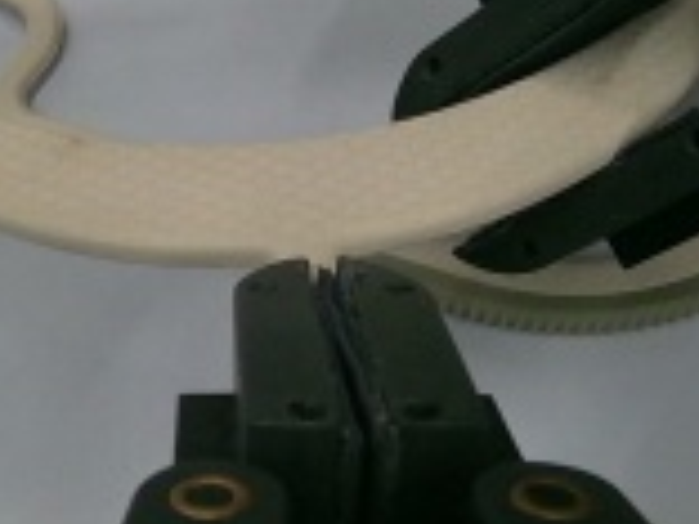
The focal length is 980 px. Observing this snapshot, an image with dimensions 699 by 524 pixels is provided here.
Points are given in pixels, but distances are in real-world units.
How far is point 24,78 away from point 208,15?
0.117ft

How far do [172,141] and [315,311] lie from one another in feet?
0.287

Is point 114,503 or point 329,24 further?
point 329,24

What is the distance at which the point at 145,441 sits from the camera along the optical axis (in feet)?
0.510

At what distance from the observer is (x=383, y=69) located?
0.177 m

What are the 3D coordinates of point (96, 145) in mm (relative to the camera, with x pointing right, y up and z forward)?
(-28, 13, 106)

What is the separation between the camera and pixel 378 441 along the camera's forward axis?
3.08 inches

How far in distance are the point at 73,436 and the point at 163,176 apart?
0.069 meters

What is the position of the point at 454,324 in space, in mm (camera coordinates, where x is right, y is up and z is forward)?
(17, -10, 163)

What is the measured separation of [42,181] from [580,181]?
0.061 meters

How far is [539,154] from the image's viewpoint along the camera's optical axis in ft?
0.358

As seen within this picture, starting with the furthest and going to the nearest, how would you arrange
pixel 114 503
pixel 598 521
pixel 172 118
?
pixel 172 118
pixel 114 503
pixel 598 521

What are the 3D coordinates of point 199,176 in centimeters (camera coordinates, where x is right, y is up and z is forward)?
(-1.6, 0.9, 10.3)

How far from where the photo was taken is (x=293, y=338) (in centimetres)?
8.8

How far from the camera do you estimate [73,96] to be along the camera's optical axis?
174 mm

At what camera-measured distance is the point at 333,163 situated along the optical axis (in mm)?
106

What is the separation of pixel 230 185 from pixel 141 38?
8.5 cm

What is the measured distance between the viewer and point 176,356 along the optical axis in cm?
16.0

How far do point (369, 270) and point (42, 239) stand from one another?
3.5cm

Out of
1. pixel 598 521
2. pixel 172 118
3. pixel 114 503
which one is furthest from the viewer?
pixel 172 118

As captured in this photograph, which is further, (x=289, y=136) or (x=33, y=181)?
(x=289, y=136)

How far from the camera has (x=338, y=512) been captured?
3.09 inches
